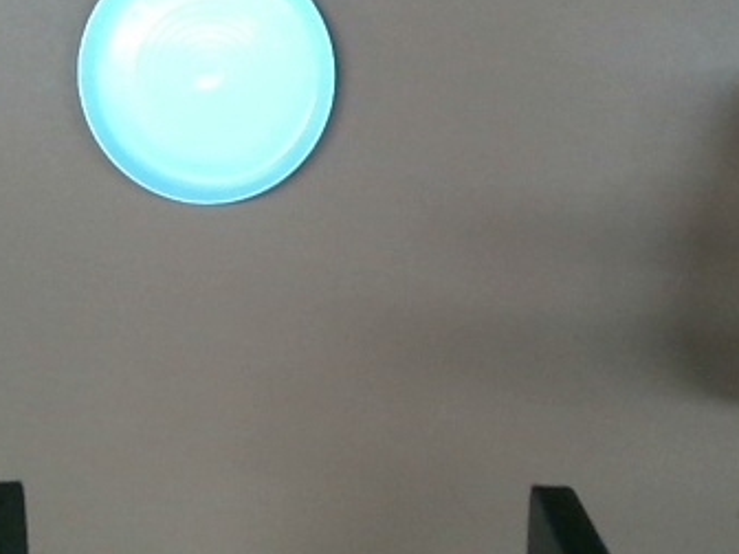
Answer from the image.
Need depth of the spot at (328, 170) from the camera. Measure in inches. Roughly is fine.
Estimated at 25 in.

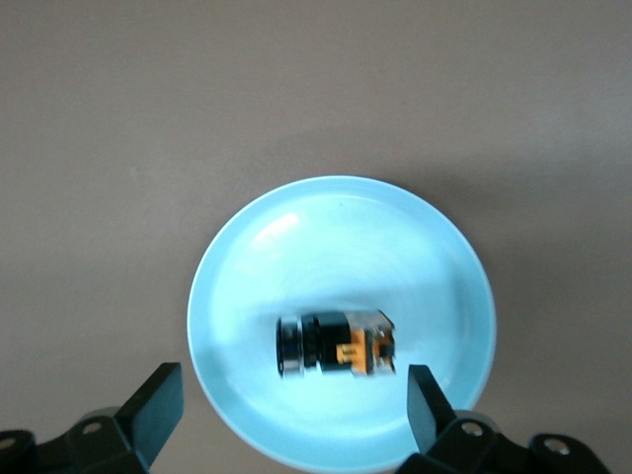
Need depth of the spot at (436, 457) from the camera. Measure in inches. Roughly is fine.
Estimated at 3 in.

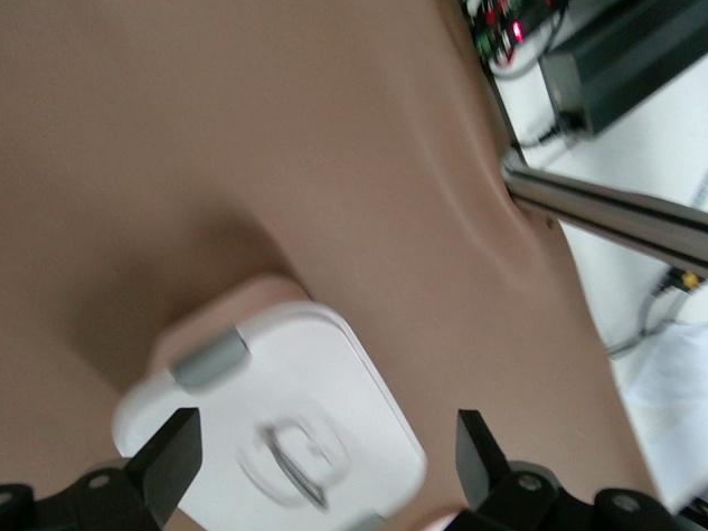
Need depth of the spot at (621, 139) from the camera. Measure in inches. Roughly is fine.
Estimated at 25 in.

